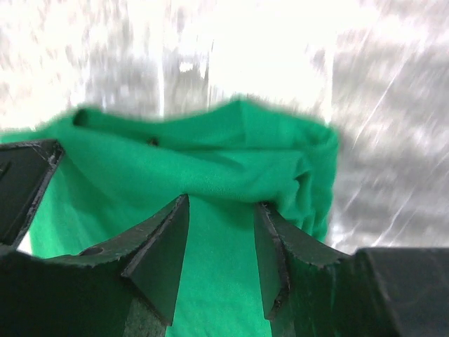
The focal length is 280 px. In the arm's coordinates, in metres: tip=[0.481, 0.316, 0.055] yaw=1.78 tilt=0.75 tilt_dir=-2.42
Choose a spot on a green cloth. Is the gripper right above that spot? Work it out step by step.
Green cloth: at (236, 156)
Going straight down, the gripper lands at: (224, 198)
Gap right in the image ≈ 0.002 m
Gap up in the image ≈ 0.022 m
Image right, in the arm's axes = (cos(yaw), sin(yaw)) = (cos(1.78), sin(1.78)) = (-0.208, 0.978)
Image up, in the arm's axes = (-sin(yaw), cos(yaw)) = (-0.978, -0.208)
Move = gap right × image right + gap up × image up = 0.002 × (-0.208, 0.978) + 0.022 × (-0.978, -0.208) = (-0.022, -0.003) m
Goal = tip + move = (0.481, 0.316) + (-0.022, -0.003) = (0.459, 0.313) m
Length of the move = √((-0.022)² + (-0.003)²) = 0.022 m
Lined up (within 0.02 m)? 0.022 ≥ 0.02, so no
